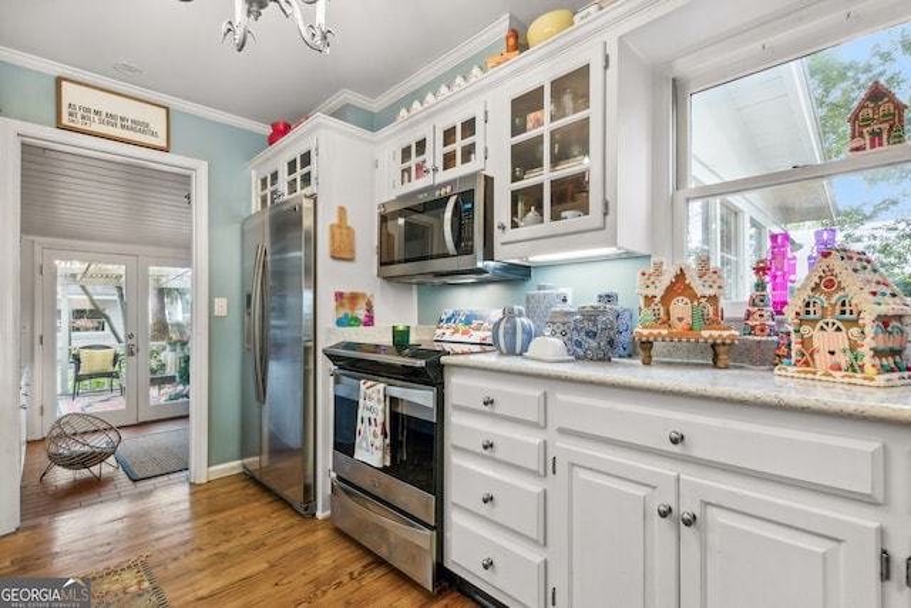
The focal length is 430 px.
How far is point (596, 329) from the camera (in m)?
1.606
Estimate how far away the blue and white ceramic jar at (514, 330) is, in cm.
182.0
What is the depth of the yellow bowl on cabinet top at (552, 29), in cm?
182.1
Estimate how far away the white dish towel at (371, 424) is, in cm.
192.6
